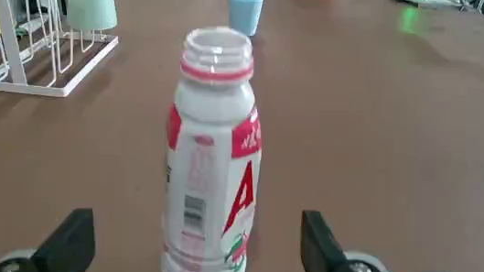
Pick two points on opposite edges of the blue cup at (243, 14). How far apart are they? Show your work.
True span ≈ 6.7 cm
Edges: (229, 14), (260, 14)
Span in pixels = 260 - 229 = 31 px
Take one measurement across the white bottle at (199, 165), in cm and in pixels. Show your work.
True span ≈ 5.6 cm
Edges: (167, 164), (258, 167)
Span in pixels = √((258 - 167)² + (167 - 164)²) = 91 px
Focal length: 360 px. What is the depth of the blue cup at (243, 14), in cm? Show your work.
Depth = focal length · true span / span in pixels = 360 · 6.7 / 31 = 77.8 cm
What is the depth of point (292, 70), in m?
0.643
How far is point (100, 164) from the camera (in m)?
0.391
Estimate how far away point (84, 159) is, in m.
0.396
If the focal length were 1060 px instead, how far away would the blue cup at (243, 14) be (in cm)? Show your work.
Depth = focal length · true span / span in pixels = 1060 · 6.7 / 31 = 229.1 cm
